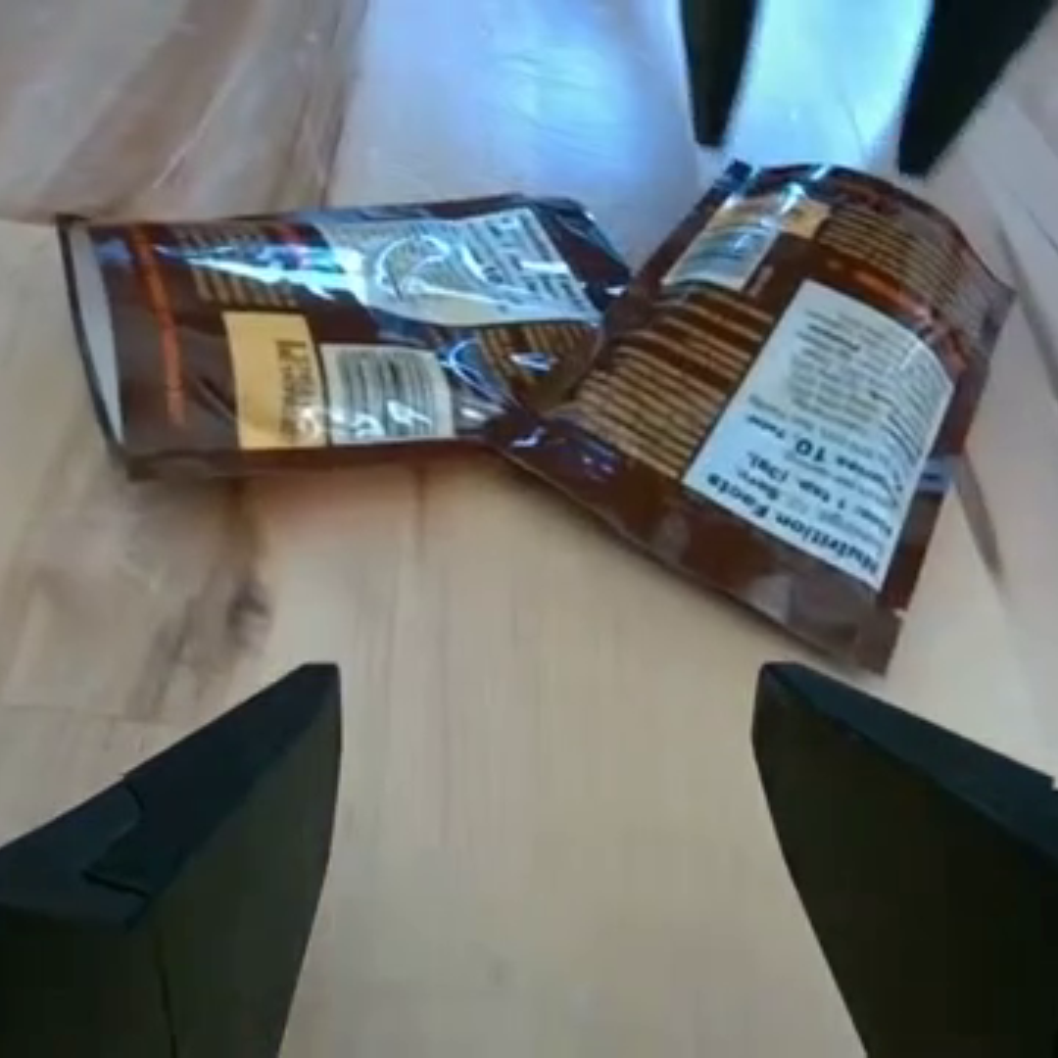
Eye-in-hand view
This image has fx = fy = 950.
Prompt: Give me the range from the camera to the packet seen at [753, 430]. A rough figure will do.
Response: I'd say 18cm.

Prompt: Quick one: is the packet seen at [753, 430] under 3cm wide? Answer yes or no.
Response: No

